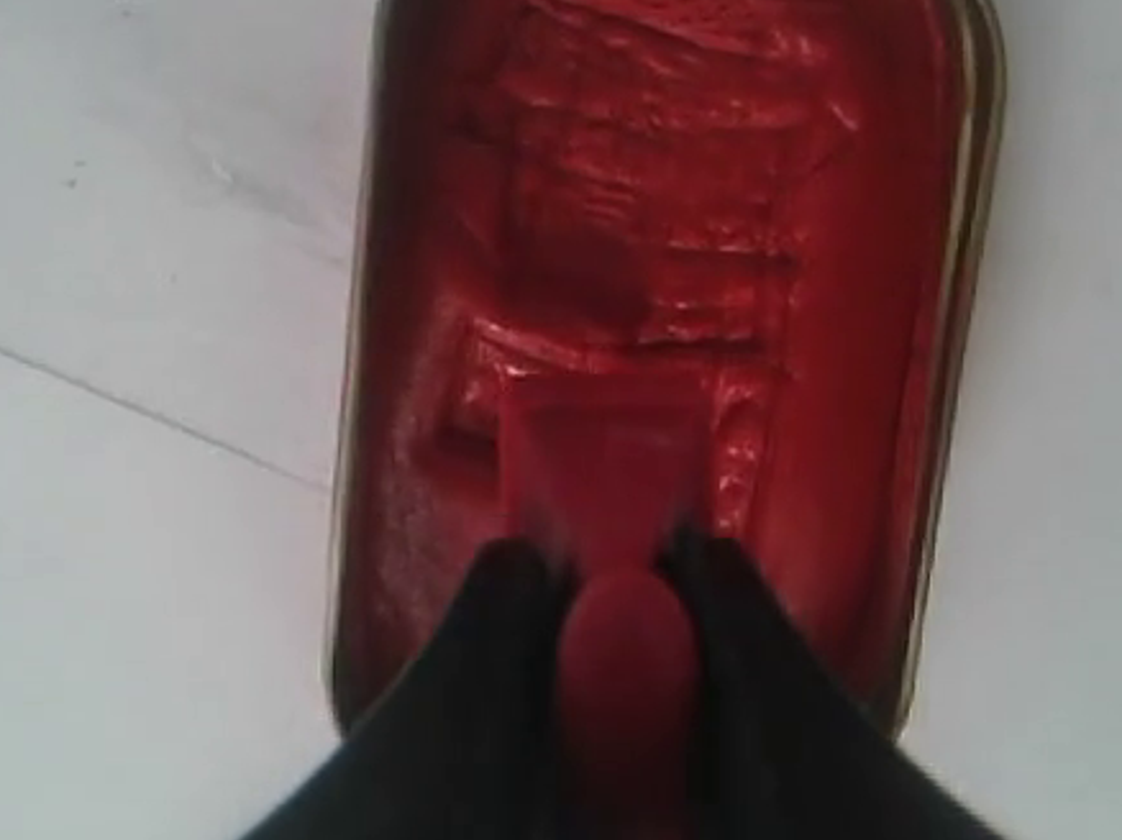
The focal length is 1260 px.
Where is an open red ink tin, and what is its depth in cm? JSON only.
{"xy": [828, 47], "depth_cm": 17.2}
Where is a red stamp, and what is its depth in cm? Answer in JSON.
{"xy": [610, 482], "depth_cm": 11.6}
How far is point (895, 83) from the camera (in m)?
0.17
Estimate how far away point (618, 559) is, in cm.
10.9
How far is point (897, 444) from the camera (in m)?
0.19
